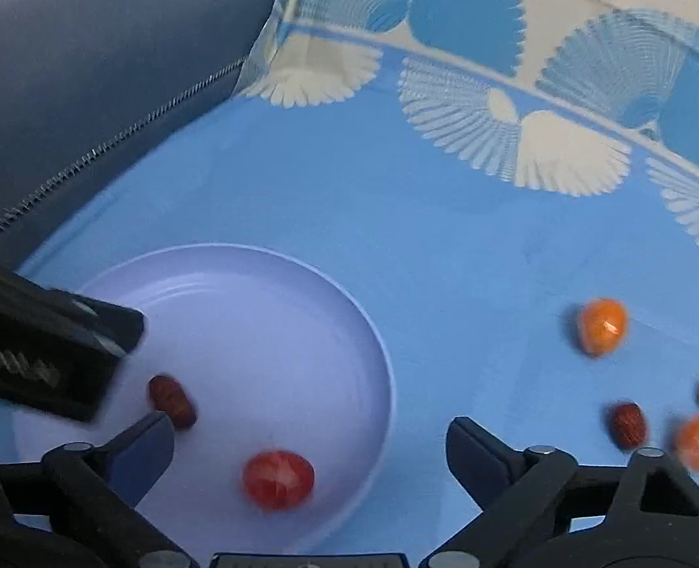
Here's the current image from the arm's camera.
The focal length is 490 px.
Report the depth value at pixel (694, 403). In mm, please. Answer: 281 millimetres from the camera.
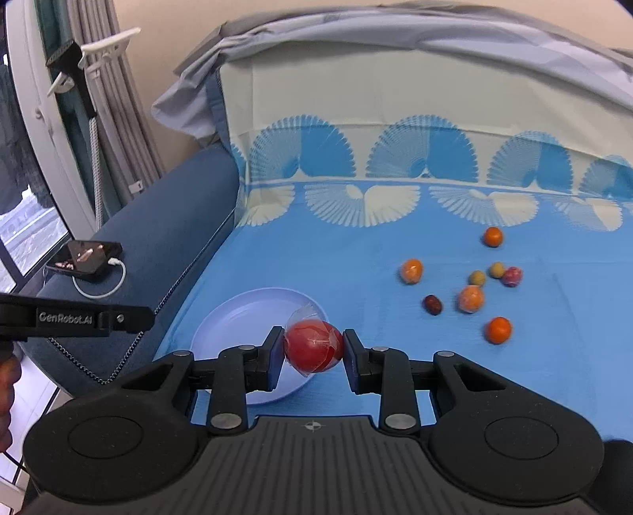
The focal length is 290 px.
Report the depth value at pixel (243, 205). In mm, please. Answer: 728 millimetres from the camera.
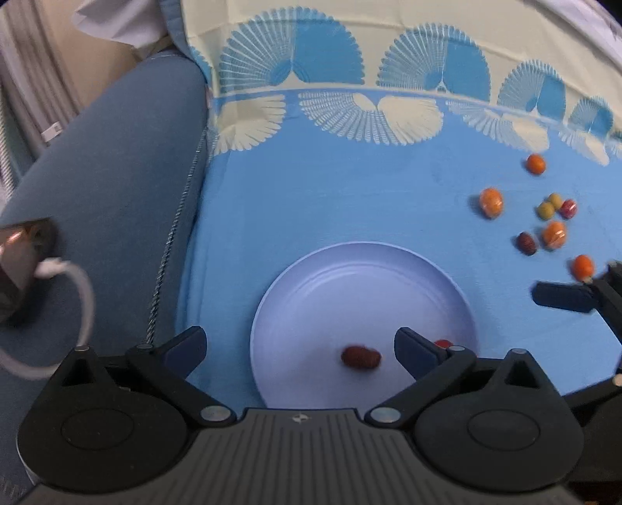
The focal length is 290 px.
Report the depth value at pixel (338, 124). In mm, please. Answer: 458 millimetres from the camera.
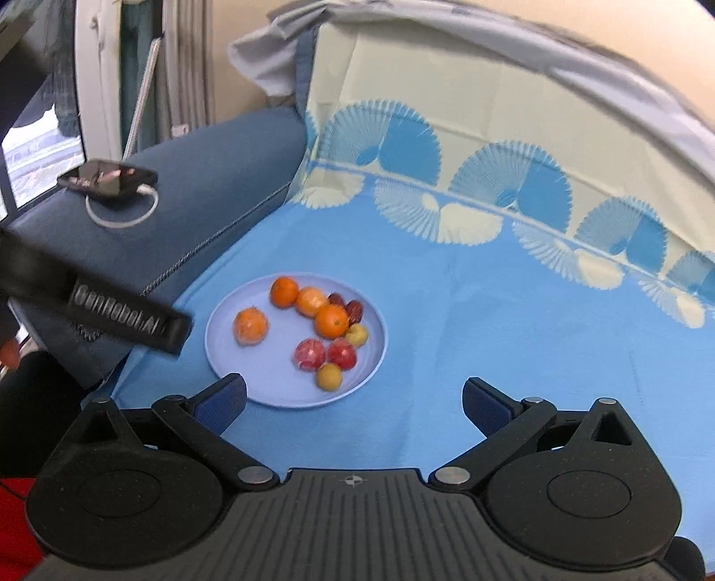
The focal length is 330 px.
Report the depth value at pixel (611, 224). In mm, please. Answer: 575 millimetres from the camera.
